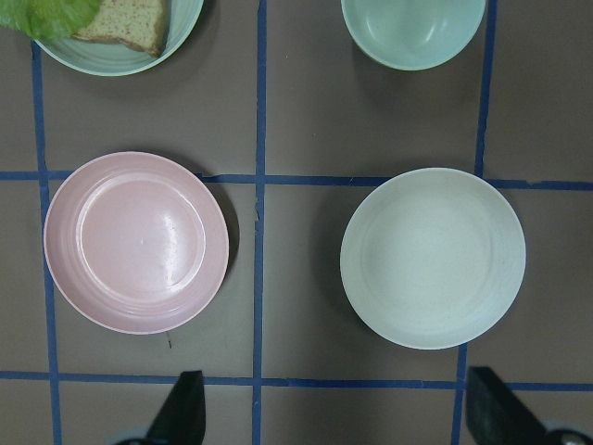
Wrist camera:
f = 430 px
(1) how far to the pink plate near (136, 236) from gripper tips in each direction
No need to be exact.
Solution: Left: 199 mm; up: 7 mm; forward: 335 mm
